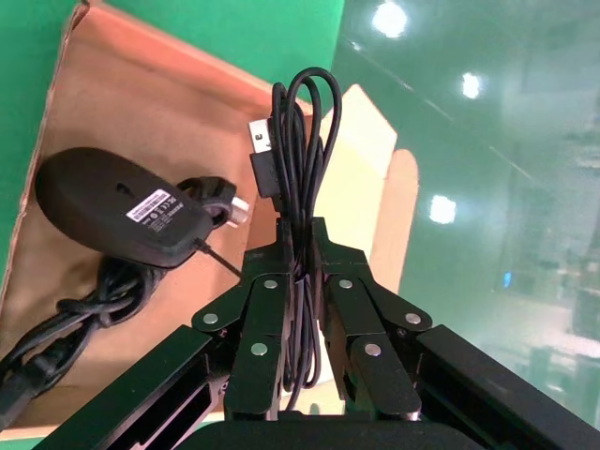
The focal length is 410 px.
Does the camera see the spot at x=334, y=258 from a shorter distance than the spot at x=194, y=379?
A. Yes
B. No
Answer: B. No
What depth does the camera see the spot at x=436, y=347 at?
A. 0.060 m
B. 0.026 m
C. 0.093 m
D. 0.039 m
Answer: C. 0.093 m
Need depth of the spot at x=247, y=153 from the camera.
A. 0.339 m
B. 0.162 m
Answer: A. 0.339 m
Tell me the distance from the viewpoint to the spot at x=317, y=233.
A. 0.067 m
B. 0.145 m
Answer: B. 0.145 m
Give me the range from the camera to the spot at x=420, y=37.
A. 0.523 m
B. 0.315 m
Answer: A. 0.523 m
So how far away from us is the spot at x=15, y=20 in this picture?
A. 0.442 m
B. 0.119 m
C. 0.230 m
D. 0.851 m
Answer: C. 0.230 m
